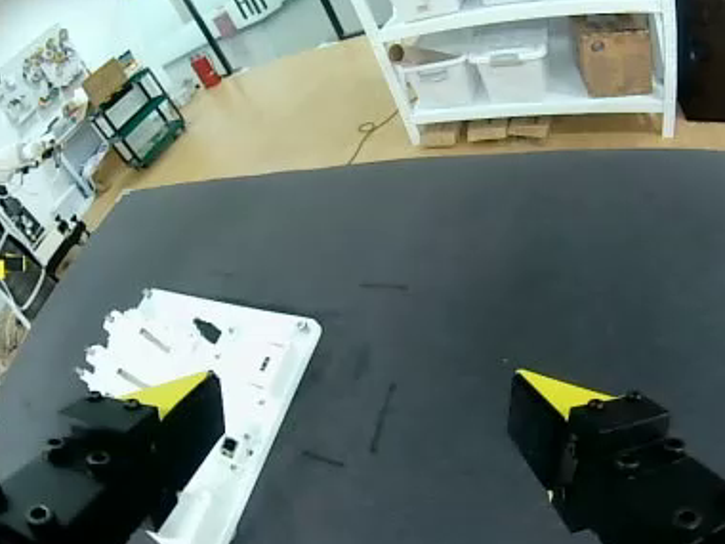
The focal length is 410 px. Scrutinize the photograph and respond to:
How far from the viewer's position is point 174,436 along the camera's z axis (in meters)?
0.084

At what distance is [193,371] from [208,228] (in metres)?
0.244

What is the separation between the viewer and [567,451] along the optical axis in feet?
0.242

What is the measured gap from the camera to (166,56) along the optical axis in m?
3.398

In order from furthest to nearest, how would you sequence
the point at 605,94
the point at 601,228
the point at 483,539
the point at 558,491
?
the point at 605,94
the point at 601,228
the point at 483,539
the point at 558,491

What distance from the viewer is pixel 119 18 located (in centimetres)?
299.8

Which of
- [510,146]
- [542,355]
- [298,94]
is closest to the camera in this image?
[542,355]

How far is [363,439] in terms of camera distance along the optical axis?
0.927 feet

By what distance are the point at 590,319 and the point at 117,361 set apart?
50.7 cm

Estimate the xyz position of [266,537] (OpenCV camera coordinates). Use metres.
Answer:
(-0.076, 0.206, 0.256)

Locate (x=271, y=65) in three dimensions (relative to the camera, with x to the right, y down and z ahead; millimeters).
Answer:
(-824, -1804, 3180)

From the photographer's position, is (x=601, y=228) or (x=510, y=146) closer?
(x=601, y=228)

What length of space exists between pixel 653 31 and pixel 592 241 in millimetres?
1296

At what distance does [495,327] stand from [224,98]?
11.440 ft

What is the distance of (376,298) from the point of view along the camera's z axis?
0.361 meters

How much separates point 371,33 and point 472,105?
48.2 centimetres

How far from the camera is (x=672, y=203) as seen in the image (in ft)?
0.927

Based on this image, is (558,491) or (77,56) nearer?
(558,491)

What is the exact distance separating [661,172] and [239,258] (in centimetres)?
48.0

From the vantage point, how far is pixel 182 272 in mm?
518

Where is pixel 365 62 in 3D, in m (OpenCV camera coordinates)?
(0.008, -1.404, 2.453)

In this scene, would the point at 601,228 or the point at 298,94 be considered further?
the point at 298,94

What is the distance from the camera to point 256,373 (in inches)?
13.99
